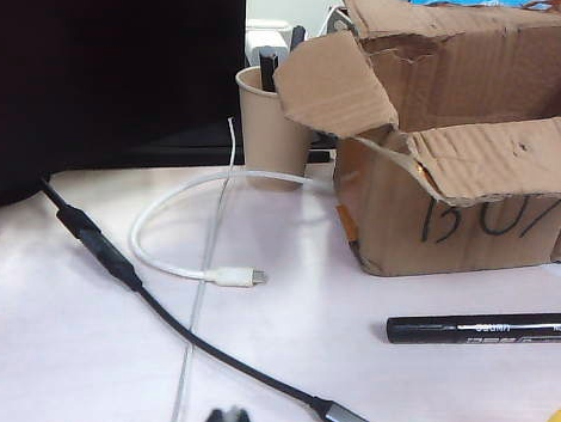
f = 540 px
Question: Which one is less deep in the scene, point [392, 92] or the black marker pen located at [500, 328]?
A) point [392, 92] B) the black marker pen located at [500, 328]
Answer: B) the black marker pen located at [500, 328]

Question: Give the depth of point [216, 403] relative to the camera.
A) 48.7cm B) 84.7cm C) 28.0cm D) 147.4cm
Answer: C) 28.0cm

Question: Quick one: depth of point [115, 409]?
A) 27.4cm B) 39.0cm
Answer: A) 27.4cm

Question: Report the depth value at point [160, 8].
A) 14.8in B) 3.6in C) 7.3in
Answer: A) 14.8in

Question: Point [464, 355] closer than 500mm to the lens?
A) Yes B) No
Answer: A) Yes

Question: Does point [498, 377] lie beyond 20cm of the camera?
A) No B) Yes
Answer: B) Yes

